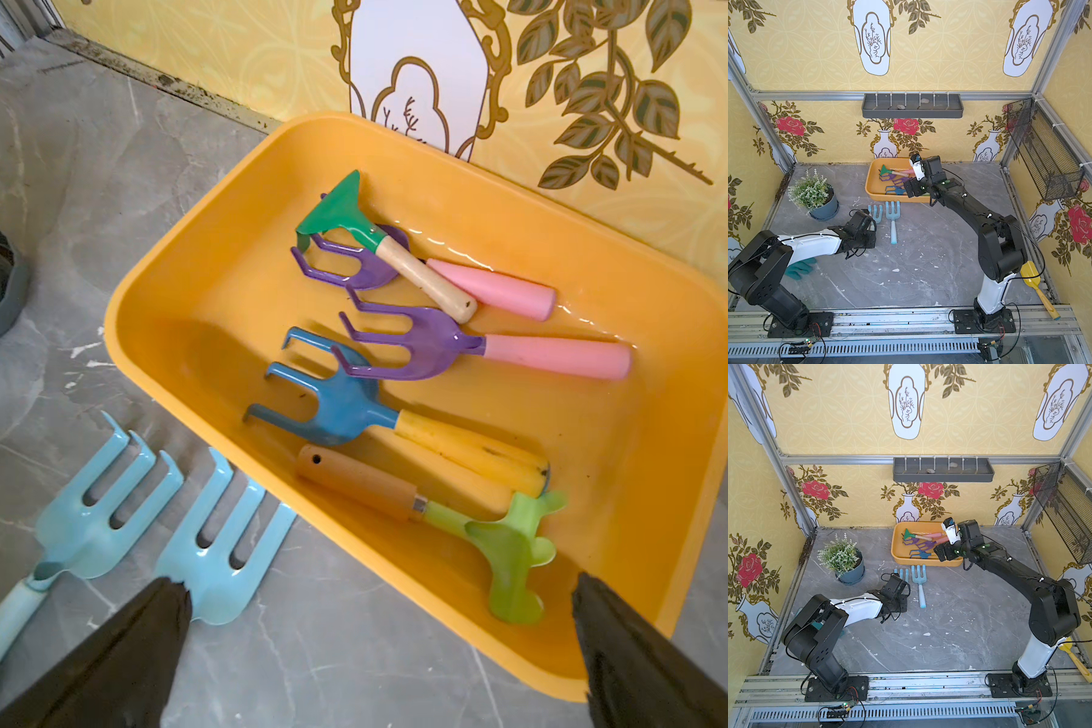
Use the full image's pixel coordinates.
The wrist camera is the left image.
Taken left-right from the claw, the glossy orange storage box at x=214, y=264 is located 12.3 cm left.
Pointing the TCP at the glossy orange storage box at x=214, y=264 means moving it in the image up.
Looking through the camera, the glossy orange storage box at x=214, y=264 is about 32.3 cm away.
